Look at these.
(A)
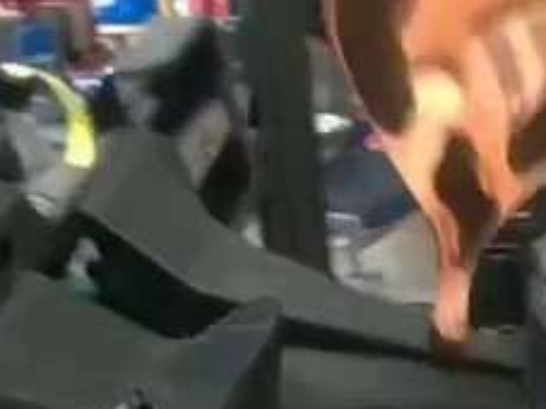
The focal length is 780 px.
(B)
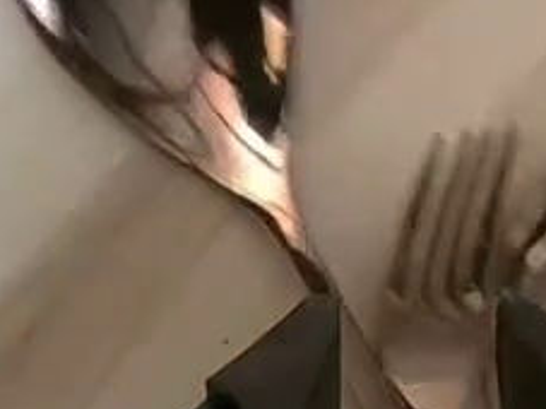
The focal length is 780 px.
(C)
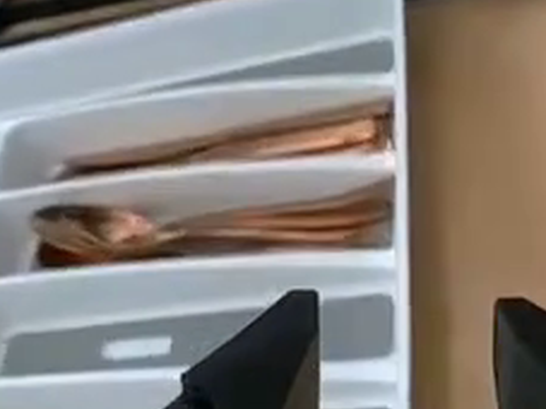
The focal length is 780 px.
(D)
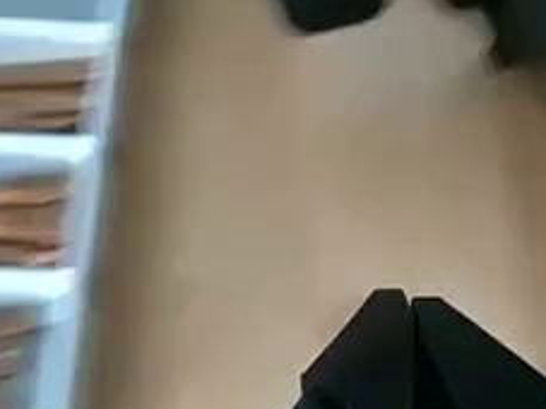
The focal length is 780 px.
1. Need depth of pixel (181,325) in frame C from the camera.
43.6 cm
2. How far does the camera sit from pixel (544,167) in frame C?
40.6 cm
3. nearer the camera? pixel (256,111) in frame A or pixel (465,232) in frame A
Pixel (465,232) in frame A
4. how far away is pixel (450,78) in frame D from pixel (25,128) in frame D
18.9 cm
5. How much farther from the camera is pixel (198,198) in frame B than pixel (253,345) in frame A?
5.0 cm
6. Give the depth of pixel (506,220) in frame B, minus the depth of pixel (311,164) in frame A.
-26.6 cm
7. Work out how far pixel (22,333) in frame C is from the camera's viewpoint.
47.5 cm
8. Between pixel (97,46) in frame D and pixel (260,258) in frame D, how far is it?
12.7 cm
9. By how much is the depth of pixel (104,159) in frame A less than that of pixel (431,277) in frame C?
24.8 cm
